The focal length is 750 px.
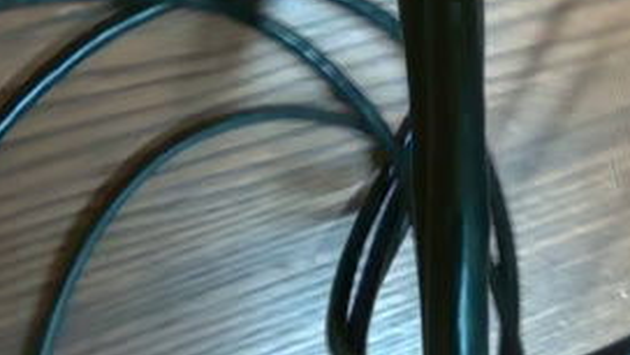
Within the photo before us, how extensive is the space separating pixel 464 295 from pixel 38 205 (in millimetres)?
151

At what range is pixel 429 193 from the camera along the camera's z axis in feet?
0.222

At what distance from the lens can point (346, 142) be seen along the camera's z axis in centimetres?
20.1

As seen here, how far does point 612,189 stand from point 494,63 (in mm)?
56

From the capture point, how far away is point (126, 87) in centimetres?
19.0

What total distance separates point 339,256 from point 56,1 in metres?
0.093

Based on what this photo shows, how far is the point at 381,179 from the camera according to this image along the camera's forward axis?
0.205 metres

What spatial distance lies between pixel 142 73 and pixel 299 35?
38 mm

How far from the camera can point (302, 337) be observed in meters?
0.215

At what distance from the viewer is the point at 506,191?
0.694 ft

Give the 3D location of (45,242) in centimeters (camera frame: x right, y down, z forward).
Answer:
(-6.4, 1.6, 19.8)

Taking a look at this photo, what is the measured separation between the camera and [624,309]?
0.752 feet

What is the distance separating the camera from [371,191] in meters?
0.205

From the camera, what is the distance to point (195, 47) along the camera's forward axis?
19.0 cm

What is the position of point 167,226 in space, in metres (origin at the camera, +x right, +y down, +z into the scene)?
(-0.036, 0.012, 0.201)

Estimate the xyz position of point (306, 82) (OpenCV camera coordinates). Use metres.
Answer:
(-0.001, -0.024, 0.195)

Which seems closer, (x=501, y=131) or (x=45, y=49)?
(x=45, y=49)

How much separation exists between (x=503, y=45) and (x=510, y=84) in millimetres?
11

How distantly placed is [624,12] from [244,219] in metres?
0.120
